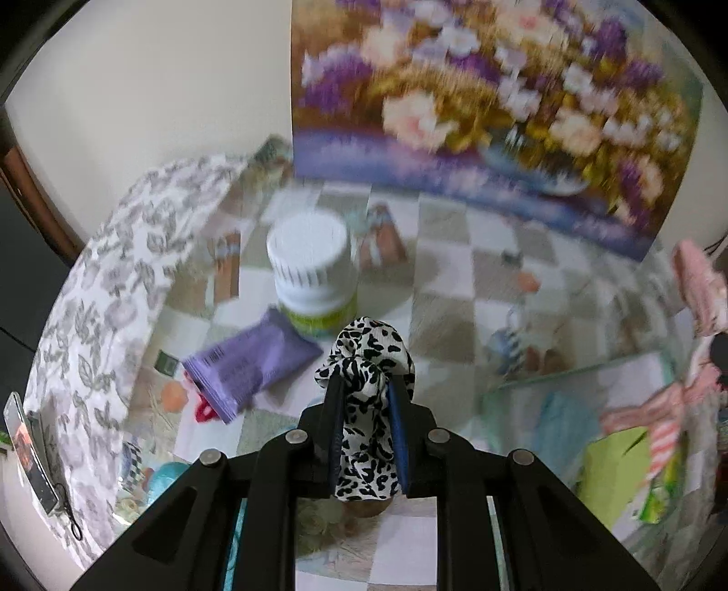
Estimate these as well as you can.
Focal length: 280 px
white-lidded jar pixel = (314, 277)
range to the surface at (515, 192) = 29.8 cm
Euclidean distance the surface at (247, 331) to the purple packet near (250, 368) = 3.0 cm
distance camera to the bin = 21.3 cm
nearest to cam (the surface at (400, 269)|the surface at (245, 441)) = the surface at (245, 441)
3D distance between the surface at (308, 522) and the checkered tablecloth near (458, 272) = 26.8 cm
